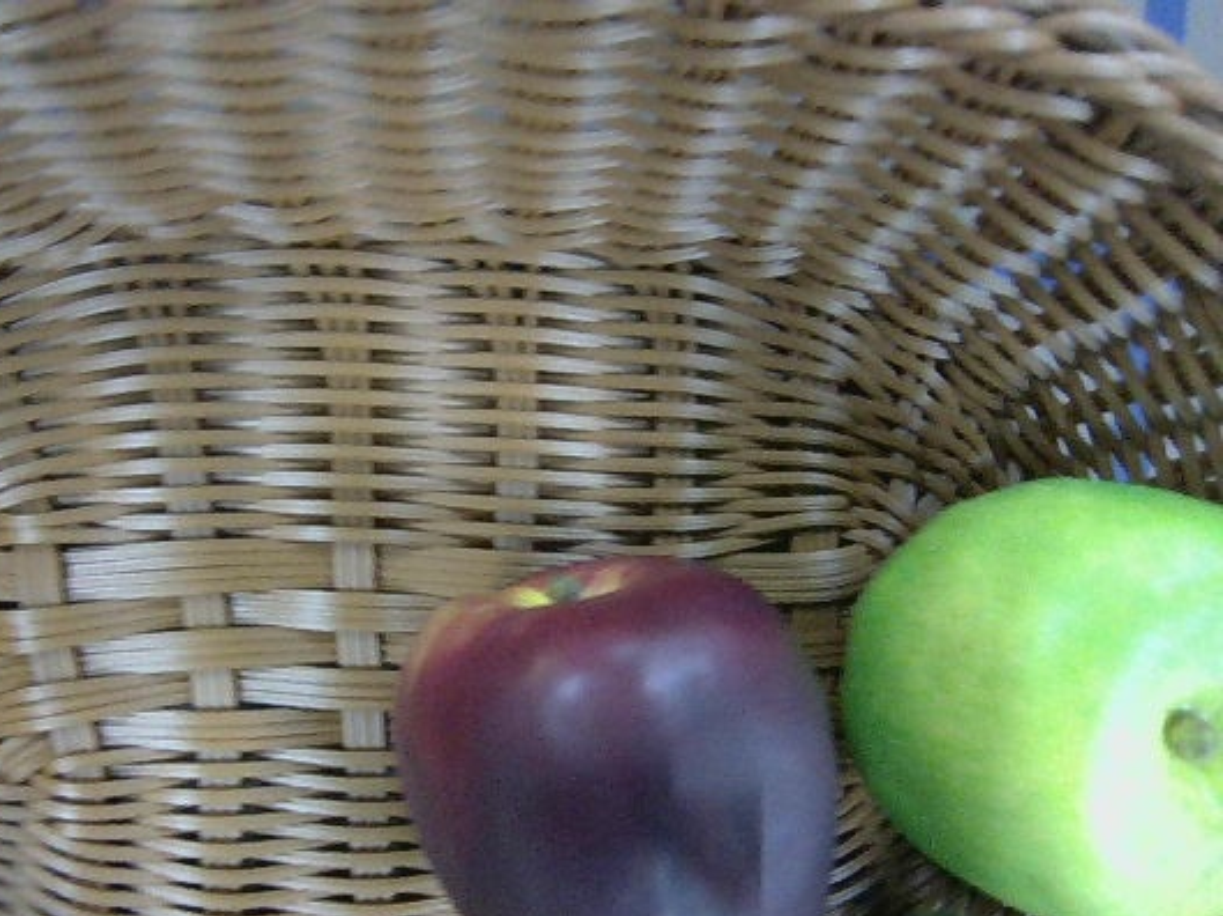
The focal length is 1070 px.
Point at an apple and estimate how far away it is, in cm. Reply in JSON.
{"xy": [613, 722], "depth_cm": 15.8}
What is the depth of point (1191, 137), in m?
0.172
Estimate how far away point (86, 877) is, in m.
0.223
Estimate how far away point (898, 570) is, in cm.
20.5
